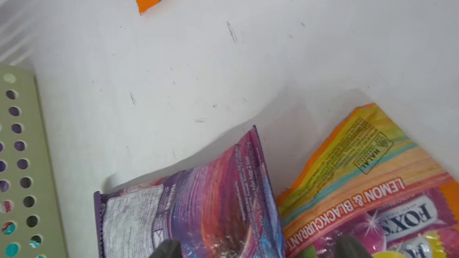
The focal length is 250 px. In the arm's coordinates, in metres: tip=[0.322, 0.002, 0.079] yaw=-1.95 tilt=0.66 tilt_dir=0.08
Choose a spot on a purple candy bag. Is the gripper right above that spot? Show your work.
Purple candy bag: at (210, 208)
Where the gripper would land: (273, 221)
Gap right in the picture ≈ -0.037 m
Gap up in the picture ≈ 0.003 m
Picture right, in the arm's axes = (cos(yaw), sin(yaw)) = (cos(-1.95), sin(-1.95)) = (-0.370, -0.929)
Picture up, in the arm's axes = (-sin(yaw), cos(yaw)) = (0.929, -0.370)
Move = gap right · picture right + gap up · picture up = -0.037 · (-0.370, -0.929) + 0.003 · (0.929, -0.370) = (0.016, 0.033) m
Goal = tip + move = (0.322, 0.002) + (0.016, 0.033) = (0.338, 0.035) m
Length of the move = √(0.016² + 0.033²) = 0.037 m
Lined up (within 0.02 m)? 0.037 ≥ 0.02, so no
